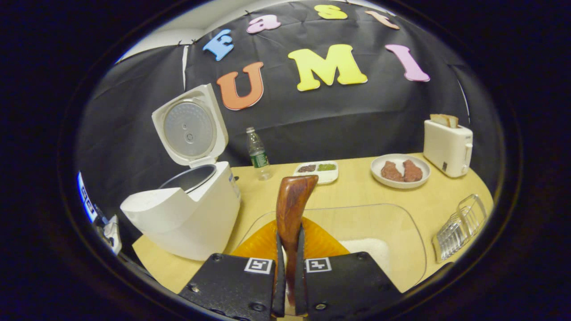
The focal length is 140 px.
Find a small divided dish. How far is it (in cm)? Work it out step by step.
Pixel: (328, 175)
Opposite edges: (293, 174), (338, 171)
Span in the image = √((338 - 293)² + (174 - 171)²) = 45 px
True span ≈ 16.2 cm
Distance from the camera = focal length × true span / span in the image = 140 × 16.2 / 45 = 50.4 cm
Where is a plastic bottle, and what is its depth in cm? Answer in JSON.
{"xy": [256, 150], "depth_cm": 50.7}
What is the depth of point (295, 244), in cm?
10.0
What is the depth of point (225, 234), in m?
0.23
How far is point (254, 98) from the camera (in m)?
0.70
